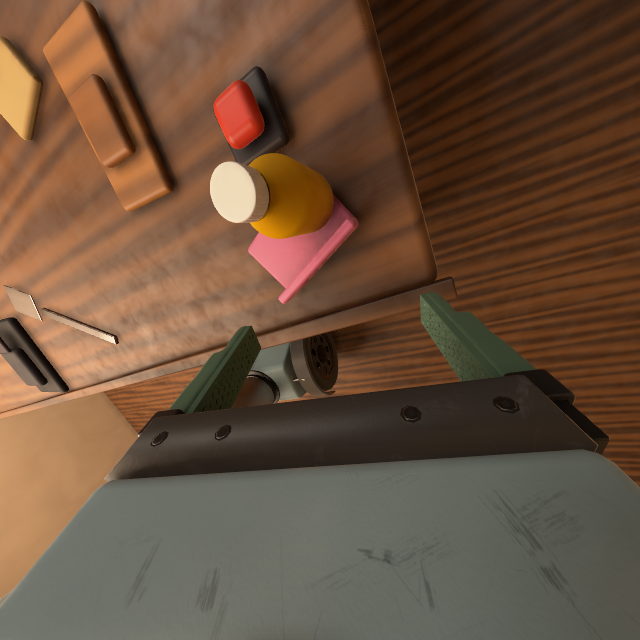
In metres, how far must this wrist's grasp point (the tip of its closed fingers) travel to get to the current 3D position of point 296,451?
0.104

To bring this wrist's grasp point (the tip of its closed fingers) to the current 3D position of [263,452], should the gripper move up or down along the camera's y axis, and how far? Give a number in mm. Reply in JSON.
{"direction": "down", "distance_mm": 30}

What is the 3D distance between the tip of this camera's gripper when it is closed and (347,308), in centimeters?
15.3

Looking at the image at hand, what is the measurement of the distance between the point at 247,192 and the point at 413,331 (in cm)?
106.3

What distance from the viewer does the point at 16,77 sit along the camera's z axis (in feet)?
0.994

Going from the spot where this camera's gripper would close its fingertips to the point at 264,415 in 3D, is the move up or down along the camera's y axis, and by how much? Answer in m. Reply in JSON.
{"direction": "down", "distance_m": 0.025}

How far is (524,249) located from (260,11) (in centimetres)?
101.1

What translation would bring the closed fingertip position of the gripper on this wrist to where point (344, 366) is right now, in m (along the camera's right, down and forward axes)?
(0.128, 0.258, 1.119)

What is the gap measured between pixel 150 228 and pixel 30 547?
2909mm

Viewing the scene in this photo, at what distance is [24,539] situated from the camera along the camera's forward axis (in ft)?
5.418

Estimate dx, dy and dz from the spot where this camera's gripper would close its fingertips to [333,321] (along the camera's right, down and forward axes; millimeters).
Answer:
(9, 0, 159)

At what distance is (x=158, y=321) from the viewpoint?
1.435ft

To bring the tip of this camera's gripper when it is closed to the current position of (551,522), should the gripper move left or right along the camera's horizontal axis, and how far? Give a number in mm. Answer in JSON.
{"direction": "right", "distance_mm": 25}

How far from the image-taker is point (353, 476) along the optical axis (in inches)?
1.77

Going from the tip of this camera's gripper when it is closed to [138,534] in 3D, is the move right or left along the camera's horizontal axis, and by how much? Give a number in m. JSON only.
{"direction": "left", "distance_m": 0.045}

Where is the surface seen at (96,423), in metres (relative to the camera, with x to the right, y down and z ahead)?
(-2.107, 0.976, 2.138)

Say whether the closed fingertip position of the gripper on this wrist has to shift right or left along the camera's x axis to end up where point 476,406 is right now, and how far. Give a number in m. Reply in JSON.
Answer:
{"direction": "right", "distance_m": 0.027}

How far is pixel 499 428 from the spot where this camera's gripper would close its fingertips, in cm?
11.1

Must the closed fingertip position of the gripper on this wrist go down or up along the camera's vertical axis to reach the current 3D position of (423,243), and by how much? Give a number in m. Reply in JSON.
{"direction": "up", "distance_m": 0.088}

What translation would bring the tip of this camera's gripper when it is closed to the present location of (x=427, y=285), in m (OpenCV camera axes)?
(0.113, -0.042, 0.106)
